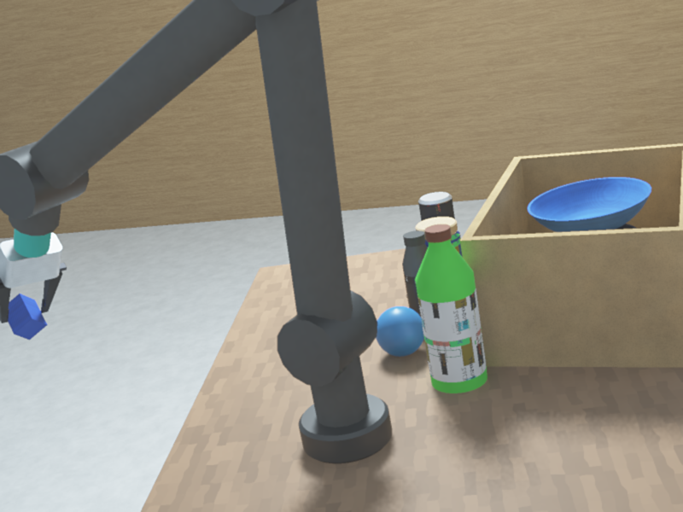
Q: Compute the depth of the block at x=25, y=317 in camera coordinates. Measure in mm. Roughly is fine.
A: 1238 millimetres
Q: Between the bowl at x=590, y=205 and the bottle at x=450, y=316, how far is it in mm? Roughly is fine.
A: 341 millimetres
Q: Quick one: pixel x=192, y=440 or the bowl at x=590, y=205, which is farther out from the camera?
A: the bowl at x=590, y=205
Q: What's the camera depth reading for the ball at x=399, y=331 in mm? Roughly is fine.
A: 1184 millimetres
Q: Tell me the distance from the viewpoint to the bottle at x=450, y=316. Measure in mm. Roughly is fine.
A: 1067 millimetres
